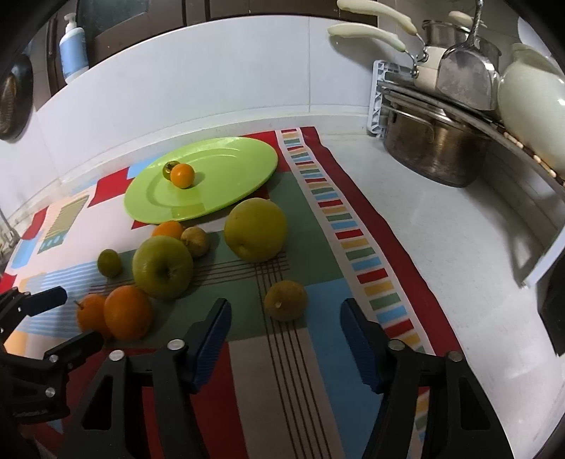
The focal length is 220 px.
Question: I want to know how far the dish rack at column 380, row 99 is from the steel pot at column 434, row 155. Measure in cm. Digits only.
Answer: 16.6

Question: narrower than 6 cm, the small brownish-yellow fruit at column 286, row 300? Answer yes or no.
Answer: Yes

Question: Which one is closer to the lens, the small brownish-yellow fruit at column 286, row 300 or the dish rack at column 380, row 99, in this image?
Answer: small brownish-yellow fruit

